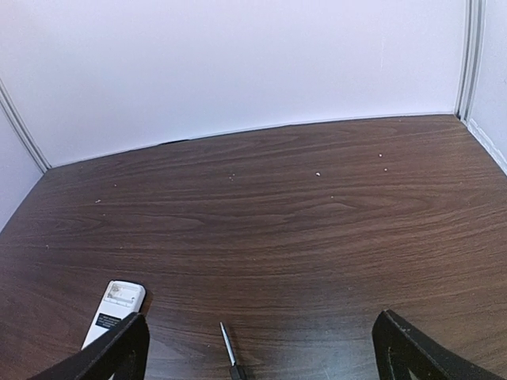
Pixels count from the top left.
The forward distance from the fingertips along the gripper's axis to the dark rectangular label is ten centimetres.
In gripper coordinates, the offset from the fingertips to the screwdriver is two centimetres left, fifteen centimetres down and six centimetres forward.
Measured left/right from the fingertips, the dark rectangular label sits eighteen centimetres left.
